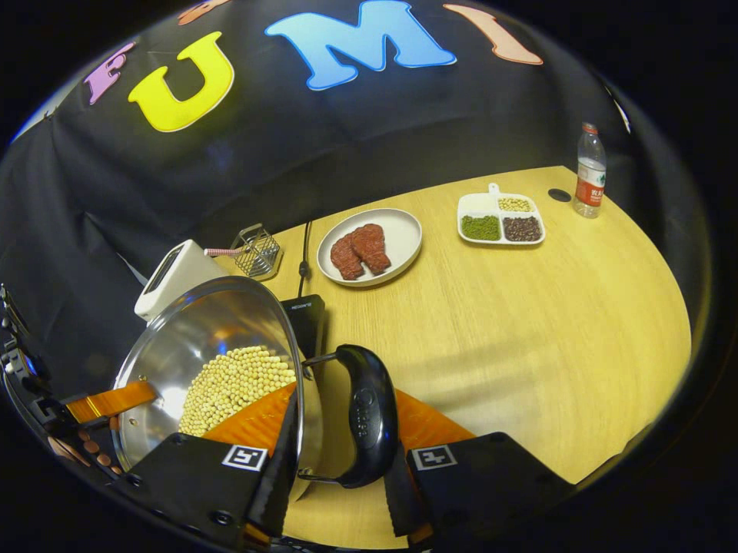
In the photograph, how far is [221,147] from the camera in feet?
1.485

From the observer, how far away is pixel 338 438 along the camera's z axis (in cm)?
23.3

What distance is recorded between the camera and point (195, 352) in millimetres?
208

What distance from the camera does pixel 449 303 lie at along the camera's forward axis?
34.8cm

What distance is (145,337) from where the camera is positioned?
183 mm

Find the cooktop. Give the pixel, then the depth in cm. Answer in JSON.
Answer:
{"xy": [305, 319], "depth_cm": 33.6}

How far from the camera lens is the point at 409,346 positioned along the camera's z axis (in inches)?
12.72

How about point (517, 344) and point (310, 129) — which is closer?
point (517, 344)

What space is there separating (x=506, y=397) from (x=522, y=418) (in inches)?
1.50

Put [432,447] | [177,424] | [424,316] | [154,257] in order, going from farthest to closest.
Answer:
[154,257] → [424,316] → [177,424] → [432,447]

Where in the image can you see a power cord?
(305,245)

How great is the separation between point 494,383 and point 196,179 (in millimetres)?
801

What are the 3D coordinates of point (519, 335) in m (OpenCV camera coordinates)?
(0.198, 0.083, 0.271)

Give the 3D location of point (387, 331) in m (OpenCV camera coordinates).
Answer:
(0.029, 0.091, 0.353)

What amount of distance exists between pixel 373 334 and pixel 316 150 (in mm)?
482

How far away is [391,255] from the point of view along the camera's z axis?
0.453 meters

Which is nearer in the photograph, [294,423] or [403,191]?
[294,423]

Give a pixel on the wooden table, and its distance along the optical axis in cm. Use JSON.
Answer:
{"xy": [536, 330], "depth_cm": 26.4}

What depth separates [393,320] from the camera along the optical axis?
1.189 feet

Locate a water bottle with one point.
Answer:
(588, 173)

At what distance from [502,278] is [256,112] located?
62.8 cm
